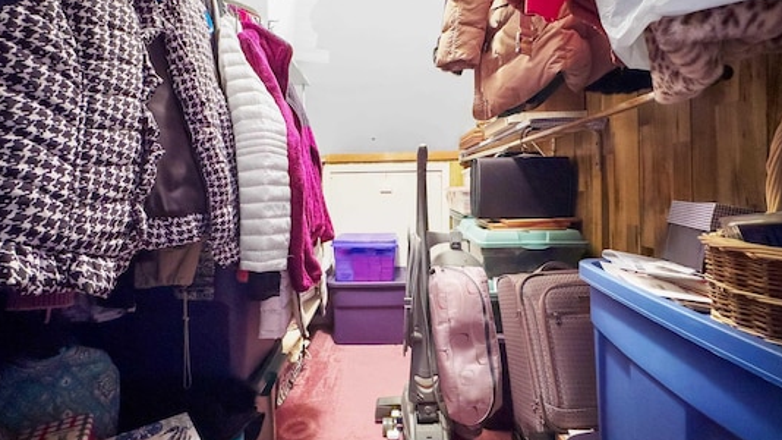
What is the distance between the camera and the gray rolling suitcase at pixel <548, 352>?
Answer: 1.29 metres.
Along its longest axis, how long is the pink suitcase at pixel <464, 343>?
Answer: 0.52 metres.
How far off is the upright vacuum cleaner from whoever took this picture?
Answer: 1.53 metres.
